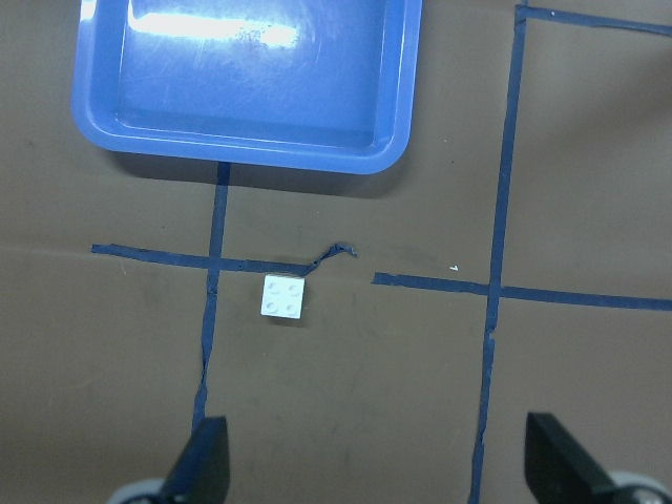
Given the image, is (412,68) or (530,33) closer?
(412,68)

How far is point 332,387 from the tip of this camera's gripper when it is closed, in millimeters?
258

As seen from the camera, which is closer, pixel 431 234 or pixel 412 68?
pixel 412 68

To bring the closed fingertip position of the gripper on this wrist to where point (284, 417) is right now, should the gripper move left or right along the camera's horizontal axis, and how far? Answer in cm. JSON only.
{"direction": "left", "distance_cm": 5.7}

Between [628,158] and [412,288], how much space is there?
8.68 inches

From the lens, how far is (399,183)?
41.6 centimetres

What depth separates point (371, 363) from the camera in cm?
41.3

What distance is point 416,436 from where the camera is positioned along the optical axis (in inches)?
16.30

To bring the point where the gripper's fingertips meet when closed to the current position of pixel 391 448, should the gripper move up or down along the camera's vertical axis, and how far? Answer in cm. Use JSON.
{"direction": "down", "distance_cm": 10.9}

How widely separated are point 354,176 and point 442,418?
0.218 m

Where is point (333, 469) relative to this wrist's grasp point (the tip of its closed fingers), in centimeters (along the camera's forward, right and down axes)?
(25.1, -1.6, 12.6)

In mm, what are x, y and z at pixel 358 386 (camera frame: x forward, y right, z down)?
(412, 17, 114)

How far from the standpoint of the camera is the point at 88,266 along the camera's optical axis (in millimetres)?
405

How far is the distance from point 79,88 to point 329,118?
0.195m

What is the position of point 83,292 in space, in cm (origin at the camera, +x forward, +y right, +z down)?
(40.4, -21.1, 3.3)

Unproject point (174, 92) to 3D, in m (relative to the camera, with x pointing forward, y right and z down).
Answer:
(0.408, -0.136, -0.133)

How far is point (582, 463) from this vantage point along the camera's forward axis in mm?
115

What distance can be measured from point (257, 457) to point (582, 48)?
1.466 ft

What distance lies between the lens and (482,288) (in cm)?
41.8

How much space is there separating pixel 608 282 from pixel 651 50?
8.16 inches

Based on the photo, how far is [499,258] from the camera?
1.373ft

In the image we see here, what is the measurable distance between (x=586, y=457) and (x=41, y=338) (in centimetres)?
41.8

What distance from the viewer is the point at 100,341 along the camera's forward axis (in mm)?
404

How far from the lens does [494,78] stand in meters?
0.420
